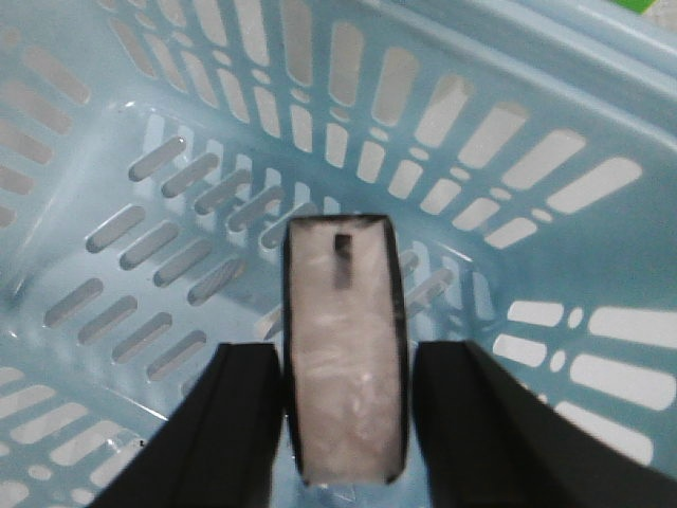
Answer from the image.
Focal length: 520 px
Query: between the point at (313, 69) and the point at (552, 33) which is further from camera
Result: That's the point at (313, 69).
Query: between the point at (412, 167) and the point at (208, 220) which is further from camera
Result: That's the point at (208, 220).
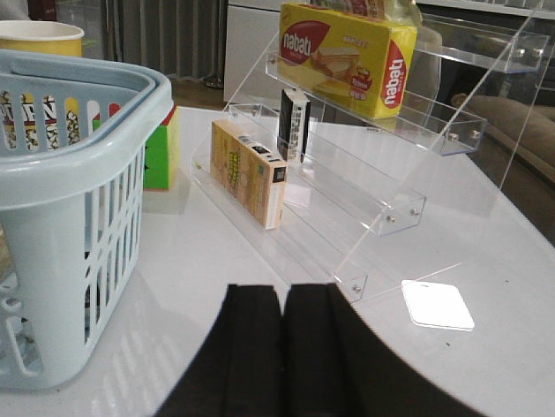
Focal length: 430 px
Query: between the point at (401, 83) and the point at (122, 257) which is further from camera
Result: That's the point at (401, 83).
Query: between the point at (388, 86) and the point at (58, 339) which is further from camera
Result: That's the point at (388, 86).
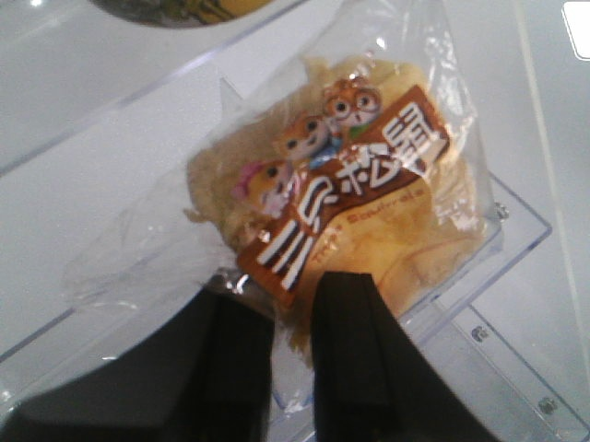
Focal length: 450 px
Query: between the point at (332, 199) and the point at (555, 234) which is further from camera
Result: That's the point at (555, 234).
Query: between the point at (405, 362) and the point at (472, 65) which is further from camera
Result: That's the point at (472, 65).
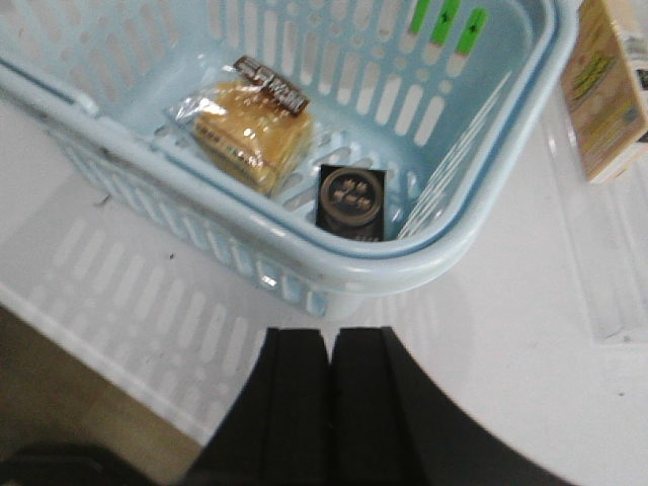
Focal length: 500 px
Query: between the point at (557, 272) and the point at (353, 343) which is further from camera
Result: That's the point at (557, 272).
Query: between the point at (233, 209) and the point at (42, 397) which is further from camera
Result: That's the point at (42, 397).
